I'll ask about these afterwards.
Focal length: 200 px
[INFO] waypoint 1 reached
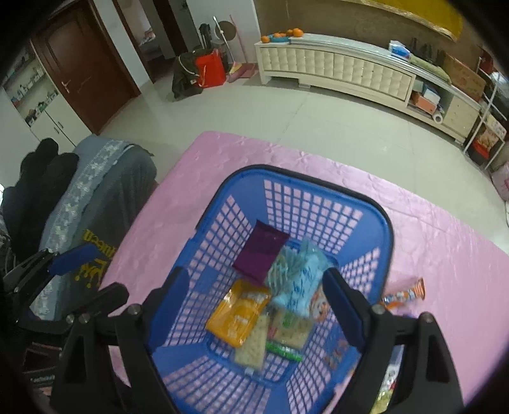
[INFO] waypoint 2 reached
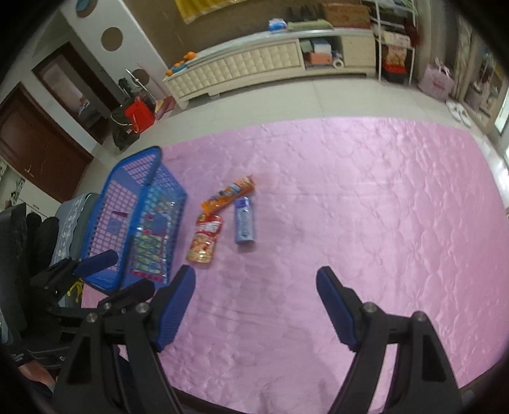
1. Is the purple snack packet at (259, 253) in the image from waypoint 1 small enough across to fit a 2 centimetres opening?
no
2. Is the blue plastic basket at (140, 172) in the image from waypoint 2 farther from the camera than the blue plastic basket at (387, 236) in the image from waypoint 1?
yes
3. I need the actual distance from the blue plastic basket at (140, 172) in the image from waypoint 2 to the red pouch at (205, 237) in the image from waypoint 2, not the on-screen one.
20.9 centimetres
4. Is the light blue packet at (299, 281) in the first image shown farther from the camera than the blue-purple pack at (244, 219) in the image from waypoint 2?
no
